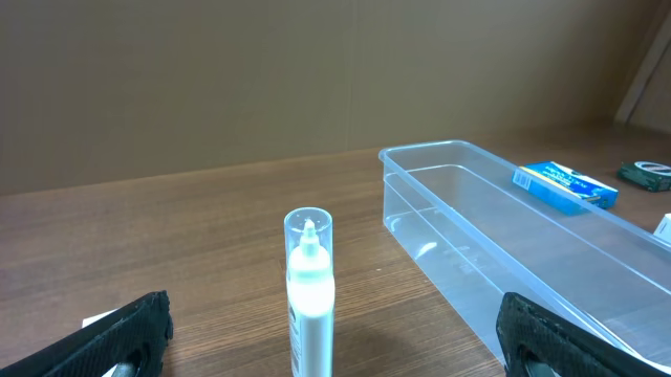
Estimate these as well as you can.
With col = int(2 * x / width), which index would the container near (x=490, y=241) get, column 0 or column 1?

column 1

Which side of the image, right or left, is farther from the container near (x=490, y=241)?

left

